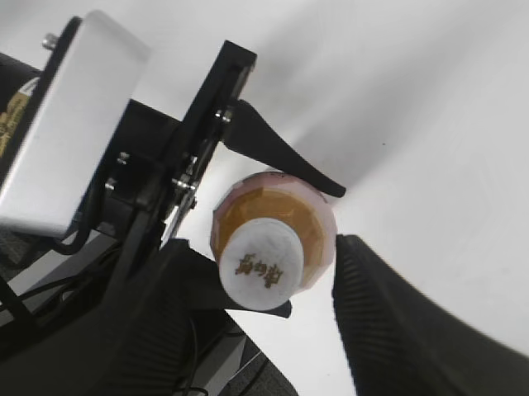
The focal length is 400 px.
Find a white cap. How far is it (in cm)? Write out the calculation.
Location: (261, 259)
Endpoints: (261, 218), (261, 310)
Apparent size = 310 - 218 = 92 px
True size ~ 3.3 cm
Distance = focal length * true size / apparent size = 400 * 3.3 / 92 = 14.3 cm
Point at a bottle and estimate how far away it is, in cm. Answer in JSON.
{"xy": [274, 224], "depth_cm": 15.0}
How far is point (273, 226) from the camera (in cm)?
14.9
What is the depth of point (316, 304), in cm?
36.8
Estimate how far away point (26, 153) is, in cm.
12.0
